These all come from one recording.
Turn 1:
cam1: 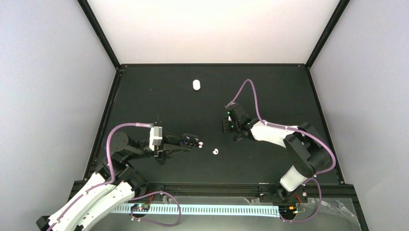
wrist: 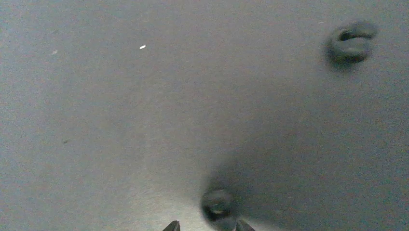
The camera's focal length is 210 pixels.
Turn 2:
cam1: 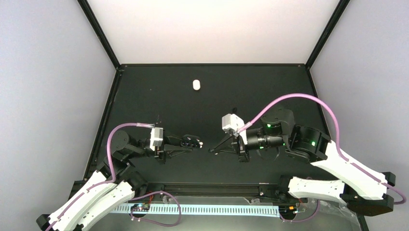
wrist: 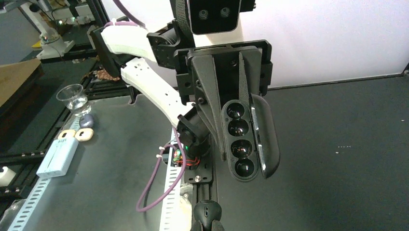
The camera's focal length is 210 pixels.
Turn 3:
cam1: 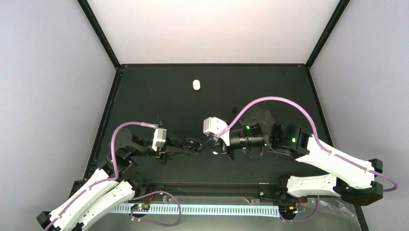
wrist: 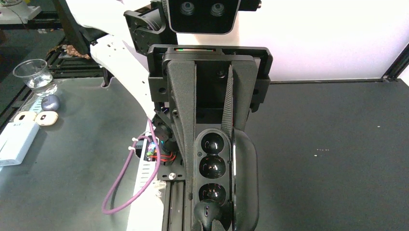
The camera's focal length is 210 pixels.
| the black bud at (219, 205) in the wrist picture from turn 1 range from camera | 13 cm |
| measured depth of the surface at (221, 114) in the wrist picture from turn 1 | 14 cm |
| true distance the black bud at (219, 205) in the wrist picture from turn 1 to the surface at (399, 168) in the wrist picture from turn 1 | 10 cm |
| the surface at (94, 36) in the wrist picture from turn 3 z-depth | 43 cm |
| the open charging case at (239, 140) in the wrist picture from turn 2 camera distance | 16 cm |
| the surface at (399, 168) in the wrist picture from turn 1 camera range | 11 cm |
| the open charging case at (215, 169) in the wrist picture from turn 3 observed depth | 13 cm |
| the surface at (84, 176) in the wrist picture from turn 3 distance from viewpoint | 49 cm |
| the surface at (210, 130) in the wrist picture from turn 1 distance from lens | 14 cm |
